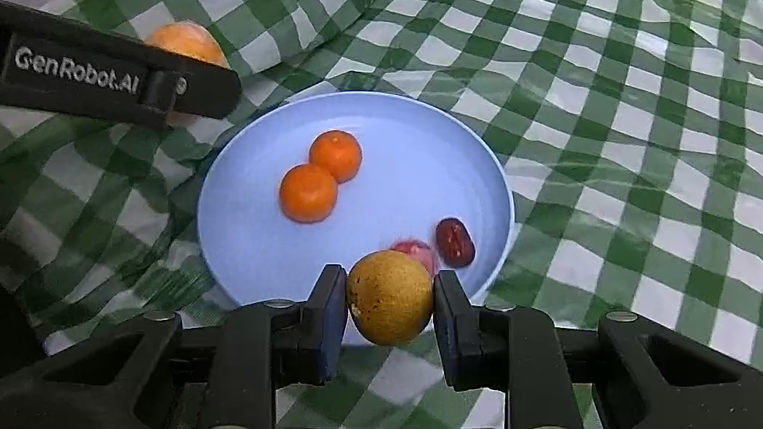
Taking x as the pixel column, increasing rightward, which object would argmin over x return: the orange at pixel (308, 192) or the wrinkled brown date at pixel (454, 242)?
The orange
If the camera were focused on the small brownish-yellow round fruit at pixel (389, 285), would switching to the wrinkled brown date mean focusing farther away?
Yes
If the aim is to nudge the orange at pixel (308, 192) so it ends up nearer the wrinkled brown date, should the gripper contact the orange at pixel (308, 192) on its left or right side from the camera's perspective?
Left
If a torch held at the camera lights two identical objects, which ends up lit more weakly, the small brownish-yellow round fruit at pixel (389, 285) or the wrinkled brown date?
The wrinkled brown date
